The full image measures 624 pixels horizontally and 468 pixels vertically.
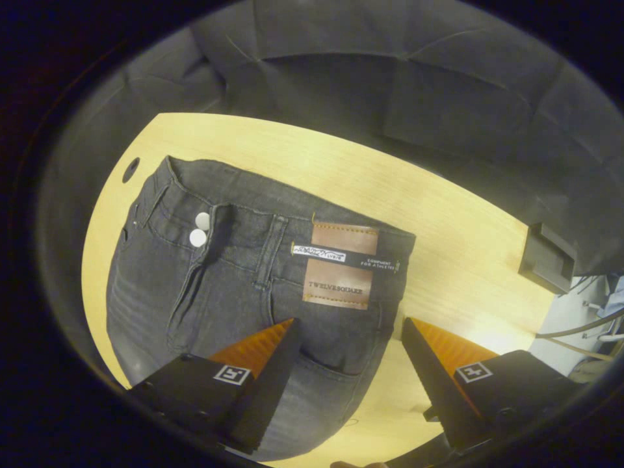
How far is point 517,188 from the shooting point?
0.47 metres

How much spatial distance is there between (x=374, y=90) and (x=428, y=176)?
0.46 m

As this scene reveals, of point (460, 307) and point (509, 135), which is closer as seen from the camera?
point (460, 307)

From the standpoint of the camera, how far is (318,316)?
130 millimetres

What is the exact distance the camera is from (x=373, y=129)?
0.59 meters

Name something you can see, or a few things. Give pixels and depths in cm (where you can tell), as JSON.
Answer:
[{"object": "table", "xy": [454, 214], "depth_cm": 12.7}, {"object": "jeans", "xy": [240, 285]}]

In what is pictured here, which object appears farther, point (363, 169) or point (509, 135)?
point (509, 135)

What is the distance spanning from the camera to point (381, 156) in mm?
153

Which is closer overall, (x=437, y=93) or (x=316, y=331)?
(x=316, y=331)

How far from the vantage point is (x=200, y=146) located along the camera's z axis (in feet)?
0.68

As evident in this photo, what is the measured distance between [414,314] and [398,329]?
16 millimetres

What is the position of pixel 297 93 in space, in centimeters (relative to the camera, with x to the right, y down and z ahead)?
(-6.7, -45.5, 47.2)

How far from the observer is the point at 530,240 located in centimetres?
10.1

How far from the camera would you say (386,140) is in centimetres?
63.7

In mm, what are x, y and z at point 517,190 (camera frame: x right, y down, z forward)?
(741, -197, 473)

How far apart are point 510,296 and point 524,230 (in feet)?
0.22

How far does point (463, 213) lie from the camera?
0.411 feet

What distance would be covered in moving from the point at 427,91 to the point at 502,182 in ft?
1.58
